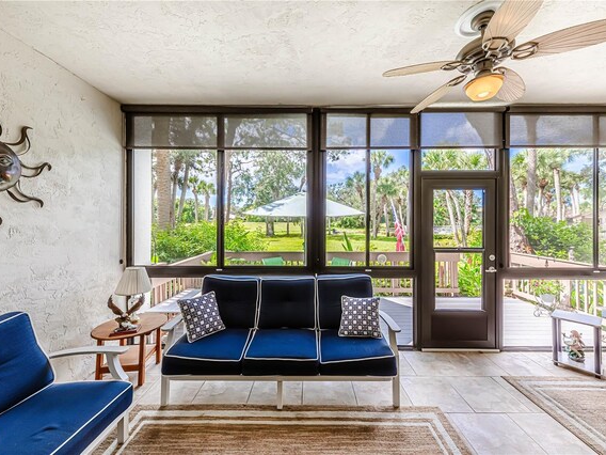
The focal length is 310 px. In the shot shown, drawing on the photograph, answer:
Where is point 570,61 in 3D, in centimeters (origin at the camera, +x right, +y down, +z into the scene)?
(224, -139, 262)

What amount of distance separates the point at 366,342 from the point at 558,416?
1.53m

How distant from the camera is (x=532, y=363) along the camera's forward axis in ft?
10.8

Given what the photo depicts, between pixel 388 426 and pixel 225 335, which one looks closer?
pixel 388 426

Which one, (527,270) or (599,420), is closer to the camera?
(599,420)

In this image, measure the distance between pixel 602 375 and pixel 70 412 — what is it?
4.33 m

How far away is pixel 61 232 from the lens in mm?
2633

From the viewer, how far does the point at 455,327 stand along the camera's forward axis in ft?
11.9

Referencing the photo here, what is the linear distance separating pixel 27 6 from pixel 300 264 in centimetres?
307

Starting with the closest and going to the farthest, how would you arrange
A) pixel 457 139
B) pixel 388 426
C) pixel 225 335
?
pixel 388 426
pixel 225 335
pixel 457 139

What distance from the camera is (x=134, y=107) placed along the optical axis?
348cm

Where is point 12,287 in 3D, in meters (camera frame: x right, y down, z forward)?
(-2.12, 0.44, 2.19)

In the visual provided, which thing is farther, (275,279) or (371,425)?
(275,279)

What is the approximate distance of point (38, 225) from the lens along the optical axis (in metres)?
2.42

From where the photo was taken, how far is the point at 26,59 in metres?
2.30

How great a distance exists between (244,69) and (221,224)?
1.70 m

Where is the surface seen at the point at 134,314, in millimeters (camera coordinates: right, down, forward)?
(-1673, 866, 3014)

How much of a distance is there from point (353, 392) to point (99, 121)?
3.64 m

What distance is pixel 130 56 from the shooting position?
245 cm

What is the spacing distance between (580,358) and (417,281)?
5.58 feet

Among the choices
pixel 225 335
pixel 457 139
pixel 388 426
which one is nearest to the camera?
pixel 388 426

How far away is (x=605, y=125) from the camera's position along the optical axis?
3.53 metres

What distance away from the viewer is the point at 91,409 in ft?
5.62
